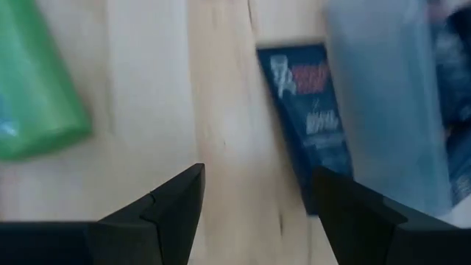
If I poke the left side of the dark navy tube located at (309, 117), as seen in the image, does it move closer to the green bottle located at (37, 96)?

No

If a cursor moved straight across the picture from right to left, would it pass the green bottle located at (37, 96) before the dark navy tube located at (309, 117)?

No

